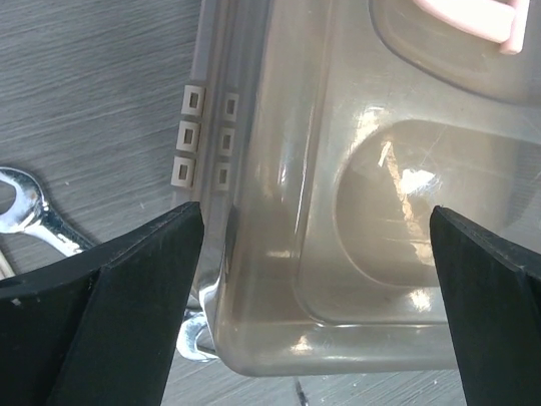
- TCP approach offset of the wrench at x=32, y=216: 7.1 centimeters
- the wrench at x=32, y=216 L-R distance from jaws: left by 21.0 centimeters
